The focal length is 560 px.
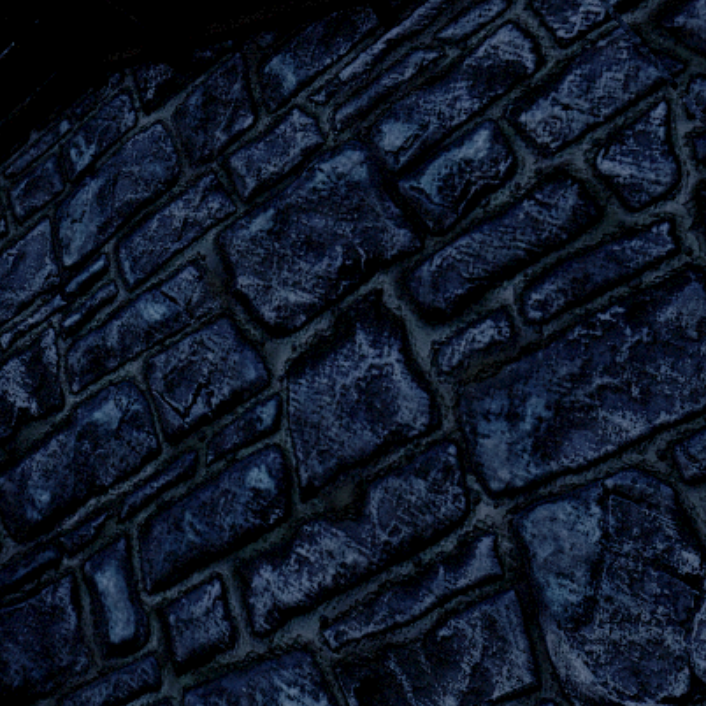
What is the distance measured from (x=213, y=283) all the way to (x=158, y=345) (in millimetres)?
510

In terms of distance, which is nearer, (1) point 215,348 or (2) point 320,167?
(2) point 320,167

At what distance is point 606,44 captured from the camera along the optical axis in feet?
7.78

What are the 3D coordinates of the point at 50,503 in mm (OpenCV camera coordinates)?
(-1820, 883, 3795)

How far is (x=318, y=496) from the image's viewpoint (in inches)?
113

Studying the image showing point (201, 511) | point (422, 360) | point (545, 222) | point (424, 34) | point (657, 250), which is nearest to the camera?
point (657, 250)

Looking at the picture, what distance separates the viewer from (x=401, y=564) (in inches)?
104

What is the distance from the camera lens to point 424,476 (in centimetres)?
262

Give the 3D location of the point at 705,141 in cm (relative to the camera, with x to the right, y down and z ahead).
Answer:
(149, -90, 214)

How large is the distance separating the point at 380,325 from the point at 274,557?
4.13 feet

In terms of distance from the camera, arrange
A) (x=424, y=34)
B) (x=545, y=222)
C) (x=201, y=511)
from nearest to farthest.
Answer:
(x=545, y=222) → (x=424, y=34) → (x=201, y=511)

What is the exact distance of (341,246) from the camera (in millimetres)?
2967

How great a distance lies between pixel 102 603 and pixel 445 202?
9.53 ft

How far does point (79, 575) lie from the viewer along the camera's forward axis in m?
3.60

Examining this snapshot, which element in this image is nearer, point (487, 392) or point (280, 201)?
point (487, 392)

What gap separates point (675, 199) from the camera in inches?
85.9

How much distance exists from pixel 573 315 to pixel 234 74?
260 cm

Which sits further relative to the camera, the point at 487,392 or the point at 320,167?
the point at 320,167

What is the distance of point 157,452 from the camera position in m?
3.42

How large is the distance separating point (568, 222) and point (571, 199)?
0.11m

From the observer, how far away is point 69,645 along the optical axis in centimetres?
357

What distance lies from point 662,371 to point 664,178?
32.5 inches

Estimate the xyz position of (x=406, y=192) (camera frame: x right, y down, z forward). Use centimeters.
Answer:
(28, -84, 281)
